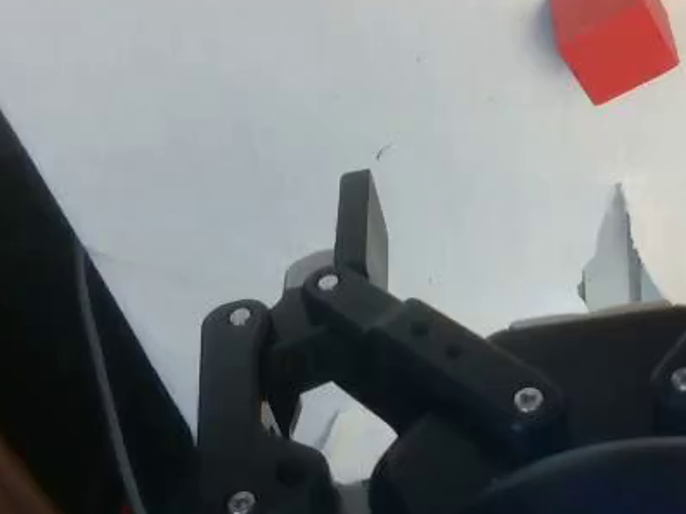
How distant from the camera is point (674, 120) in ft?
2.103

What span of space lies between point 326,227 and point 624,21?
10.42 inches

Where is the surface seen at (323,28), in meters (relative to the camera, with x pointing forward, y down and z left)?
(0.607, -0.130, 0.011)

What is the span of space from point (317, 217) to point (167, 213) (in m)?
0.102

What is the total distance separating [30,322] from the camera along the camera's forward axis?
4.679 feet

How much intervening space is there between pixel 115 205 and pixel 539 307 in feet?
1.020

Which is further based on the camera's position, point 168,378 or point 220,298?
point 168,378

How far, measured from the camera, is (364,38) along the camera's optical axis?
2.007ft

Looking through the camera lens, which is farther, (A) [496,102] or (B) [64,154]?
(B) [64,154]

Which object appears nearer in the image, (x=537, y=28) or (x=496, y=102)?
(x=537, y=28)

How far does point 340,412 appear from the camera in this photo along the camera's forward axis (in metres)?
0.884

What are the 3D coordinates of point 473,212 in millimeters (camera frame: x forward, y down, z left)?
(706, -30, -88)

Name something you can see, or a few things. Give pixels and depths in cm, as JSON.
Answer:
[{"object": "red block", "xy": [614, 26], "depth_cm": 53.5}]

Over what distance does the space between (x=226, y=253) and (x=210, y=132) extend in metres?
0.110

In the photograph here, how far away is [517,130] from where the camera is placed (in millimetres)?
653

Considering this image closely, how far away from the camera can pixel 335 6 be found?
0.597m

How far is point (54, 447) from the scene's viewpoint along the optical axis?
1.308 metres

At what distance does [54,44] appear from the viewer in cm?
62.8
